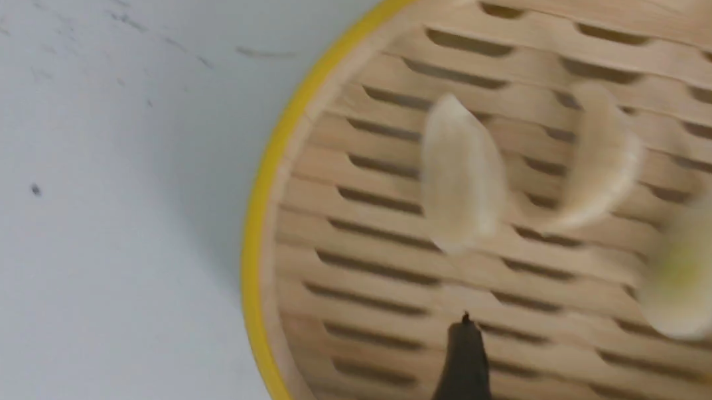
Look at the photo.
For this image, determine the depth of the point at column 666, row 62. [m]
About 0.219 metres
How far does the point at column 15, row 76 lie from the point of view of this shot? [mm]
About 271 millimetres
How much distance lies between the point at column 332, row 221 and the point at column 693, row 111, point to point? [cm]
About 14.0 centimetres
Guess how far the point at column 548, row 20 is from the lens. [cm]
About 21.9 centimetres
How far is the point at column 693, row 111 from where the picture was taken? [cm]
About 21.9 centimetres
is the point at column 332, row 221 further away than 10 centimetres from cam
Yes
